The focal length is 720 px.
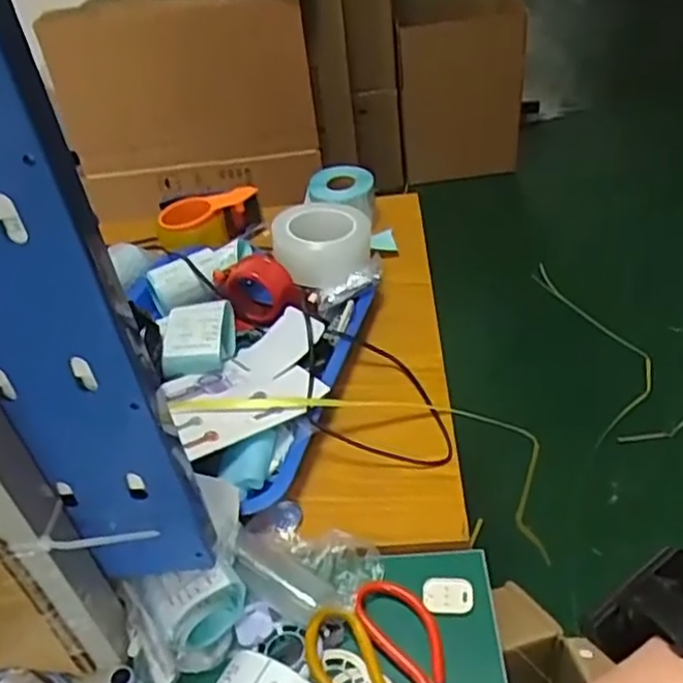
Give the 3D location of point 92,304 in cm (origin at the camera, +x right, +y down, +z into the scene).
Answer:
(-13.7, -2.0, 39.3)

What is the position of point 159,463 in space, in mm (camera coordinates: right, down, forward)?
(-123, 82, 484)

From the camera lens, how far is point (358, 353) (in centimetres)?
78.9

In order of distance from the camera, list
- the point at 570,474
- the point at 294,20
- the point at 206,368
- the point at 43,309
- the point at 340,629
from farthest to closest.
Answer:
the point at 294,20, the point at 570,474, the point at 206,368, the point at 340,629, the point at 43,309

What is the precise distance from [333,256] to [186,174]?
4.721 feet

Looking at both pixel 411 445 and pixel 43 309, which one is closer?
pixel 43 309

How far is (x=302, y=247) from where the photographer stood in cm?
82.8

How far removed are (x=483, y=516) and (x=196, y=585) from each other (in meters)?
1.038

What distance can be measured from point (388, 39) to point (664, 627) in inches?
88.86

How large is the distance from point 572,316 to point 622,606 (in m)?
1.545

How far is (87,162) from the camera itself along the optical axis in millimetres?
2616

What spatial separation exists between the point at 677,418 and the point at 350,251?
1.118 metres

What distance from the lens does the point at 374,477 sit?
680 millimetres

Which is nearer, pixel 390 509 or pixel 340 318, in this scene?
pixel 390 509

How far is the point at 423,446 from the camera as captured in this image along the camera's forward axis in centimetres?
70.3

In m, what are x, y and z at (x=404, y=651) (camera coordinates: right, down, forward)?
(0.049, 0.244, 0.564)

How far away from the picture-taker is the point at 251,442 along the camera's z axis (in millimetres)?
670

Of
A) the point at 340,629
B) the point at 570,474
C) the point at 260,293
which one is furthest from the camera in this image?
the point at 570,474

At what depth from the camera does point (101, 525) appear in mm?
519

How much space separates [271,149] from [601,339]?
3.742 ft

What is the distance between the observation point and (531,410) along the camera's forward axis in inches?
66.58

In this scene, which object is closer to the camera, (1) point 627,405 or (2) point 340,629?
(2) point 340,629

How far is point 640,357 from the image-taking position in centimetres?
168.7
